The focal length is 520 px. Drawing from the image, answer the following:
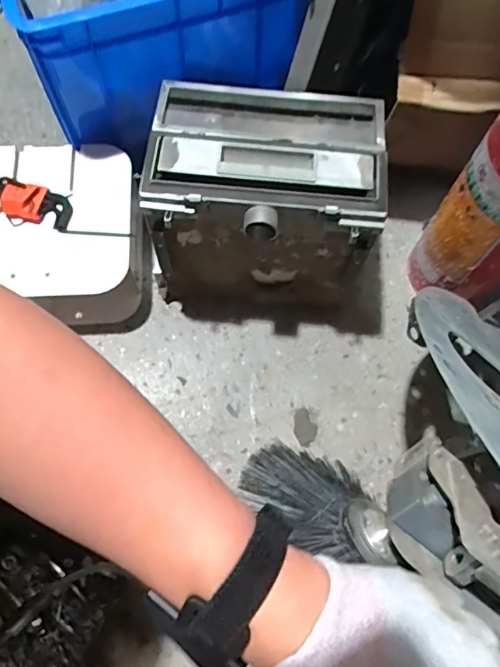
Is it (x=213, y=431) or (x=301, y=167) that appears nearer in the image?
(x=301, y=167)

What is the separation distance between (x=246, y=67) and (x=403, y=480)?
64.0cm

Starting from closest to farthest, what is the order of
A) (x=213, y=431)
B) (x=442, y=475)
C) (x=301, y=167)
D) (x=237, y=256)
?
(x=442, y=475) < (x=301, y=167) < (x=237, y=256) < (x=213, y=431)

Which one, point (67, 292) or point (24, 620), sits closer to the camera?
point (24, 620)

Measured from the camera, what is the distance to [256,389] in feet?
2.494

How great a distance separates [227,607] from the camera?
0.248 meters

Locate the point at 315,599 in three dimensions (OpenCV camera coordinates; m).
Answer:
(0.033, 0.135, 0.263)

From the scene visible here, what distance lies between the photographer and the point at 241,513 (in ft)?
0.898

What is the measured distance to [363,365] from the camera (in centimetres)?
77.4

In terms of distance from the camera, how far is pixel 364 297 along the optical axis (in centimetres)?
82.1

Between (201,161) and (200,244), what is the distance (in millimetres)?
109

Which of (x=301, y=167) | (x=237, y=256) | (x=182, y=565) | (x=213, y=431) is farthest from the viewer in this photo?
(x=213, y=431)

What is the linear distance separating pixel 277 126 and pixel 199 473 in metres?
0.484

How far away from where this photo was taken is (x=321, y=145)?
59.5 cm

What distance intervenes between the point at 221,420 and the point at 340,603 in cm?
49.6

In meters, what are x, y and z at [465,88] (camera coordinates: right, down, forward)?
(0.267, -0.303, 0.642)

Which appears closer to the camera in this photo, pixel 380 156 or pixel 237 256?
pixel 380 156

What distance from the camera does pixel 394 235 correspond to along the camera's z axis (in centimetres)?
85.3

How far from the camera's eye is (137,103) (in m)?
0.779

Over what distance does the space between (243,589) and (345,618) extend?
5.3 centimetres

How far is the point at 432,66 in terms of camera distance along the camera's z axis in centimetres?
65.2

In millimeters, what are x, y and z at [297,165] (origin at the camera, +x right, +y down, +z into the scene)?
(54, -188, 584)

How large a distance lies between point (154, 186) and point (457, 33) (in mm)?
406
